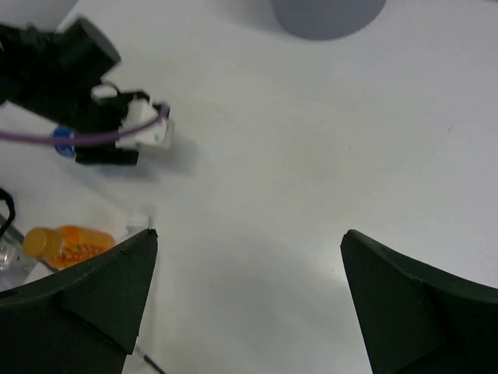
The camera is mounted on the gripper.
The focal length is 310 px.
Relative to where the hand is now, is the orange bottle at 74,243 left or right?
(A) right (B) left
(B)

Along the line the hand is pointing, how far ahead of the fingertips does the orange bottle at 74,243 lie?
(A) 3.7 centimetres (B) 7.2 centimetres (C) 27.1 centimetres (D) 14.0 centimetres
(D)

